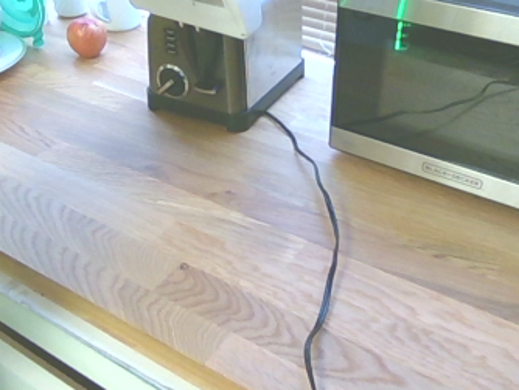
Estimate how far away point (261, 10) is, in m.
0.74
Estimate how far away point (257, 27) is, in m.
0.74
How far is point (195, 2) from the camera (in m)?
0.76
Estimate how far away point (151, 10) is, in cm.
81.3
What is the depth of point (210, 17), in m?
0.76
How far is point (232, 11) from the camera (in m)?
0.73
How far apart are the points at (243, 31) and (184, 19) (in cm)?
9.5
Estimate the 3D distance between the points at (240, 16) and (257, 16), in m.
0.03
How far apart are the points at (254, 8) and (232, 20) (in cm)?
3.1
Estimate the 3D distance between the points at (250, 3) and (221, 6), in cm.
3.8
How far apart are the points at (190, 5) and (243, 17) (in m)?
0.08
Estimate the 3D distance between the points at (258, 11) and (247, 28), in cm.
2.6
